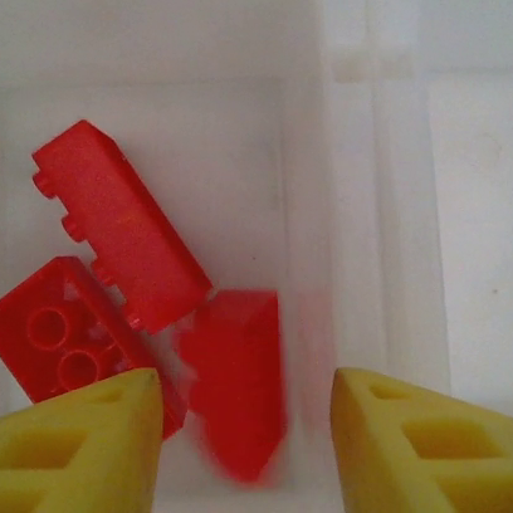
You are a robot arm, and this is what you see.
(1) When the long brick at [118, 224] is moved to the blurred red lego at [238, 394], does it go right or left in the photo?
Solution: Right
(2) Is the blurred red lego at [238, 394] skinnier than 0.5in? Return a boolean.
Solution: False
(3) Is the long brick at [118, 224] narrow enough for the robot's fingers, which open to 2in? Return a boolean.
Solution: True
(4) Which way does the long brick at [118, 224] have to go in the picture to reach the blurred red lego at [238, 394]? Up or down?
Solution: Down
